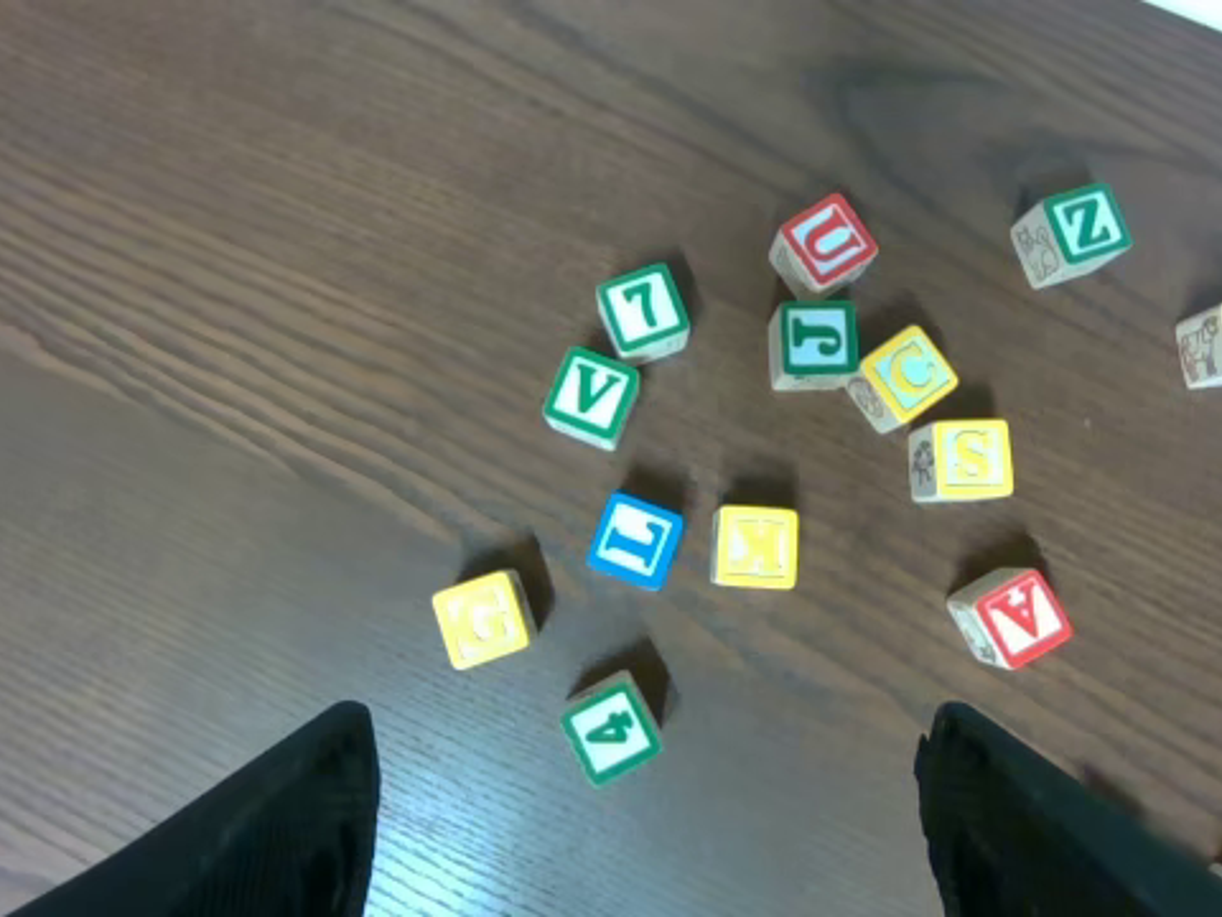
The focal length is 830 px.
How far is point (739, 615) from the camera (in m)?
0.34
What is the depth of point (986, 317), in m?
0.36
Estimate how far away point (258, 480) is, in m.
0.35
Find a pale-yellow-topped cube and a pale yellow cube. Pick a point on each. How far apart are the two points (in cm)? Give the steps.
Pale-yellow-topped cube: pixel (487, 625), depth ≈ 31.1 cm
Pale yellow cube: pixel (961, 469), depth ≈ 32.0 cm
Gap across the image ≈ 19.1 cm
Depth gap = 32.0 - 31.1 = 0.9 cm
Total distance = √(gap across the image² + depth gap²) = √(19.1² + 0.9²) = 19.1 cm
